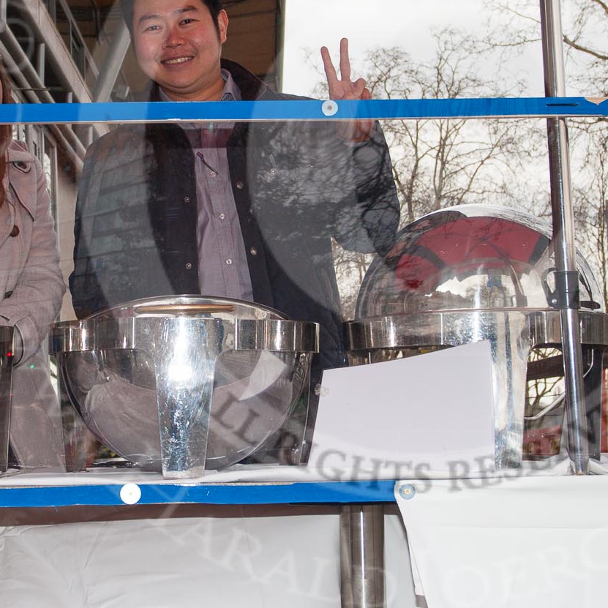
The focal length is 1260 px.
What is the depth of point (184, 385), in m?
1.536
